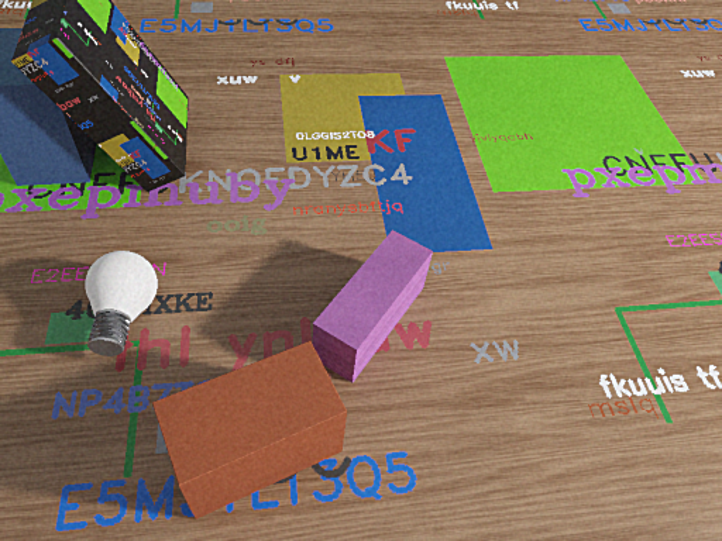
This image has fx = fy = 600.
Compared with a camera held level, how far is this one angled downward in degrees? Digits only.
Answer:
52
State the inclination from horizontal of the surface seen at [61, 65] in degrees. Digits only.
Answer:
90
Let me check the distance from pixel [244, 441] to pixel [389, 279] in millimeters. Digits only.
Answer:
110
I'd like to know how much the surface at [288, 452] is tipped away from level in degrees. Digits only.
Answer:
90
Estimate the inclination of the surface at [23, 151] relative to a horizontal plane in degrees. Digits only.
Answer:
90
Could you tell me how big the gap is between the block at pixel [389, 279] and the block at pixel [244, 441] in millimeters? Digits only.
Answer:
14
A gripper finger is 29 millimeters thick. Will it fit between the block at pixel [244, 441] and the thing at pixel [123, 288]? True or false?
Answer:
True
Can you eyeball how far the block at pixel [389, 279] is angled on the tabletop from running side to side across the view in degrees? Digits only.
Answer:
57
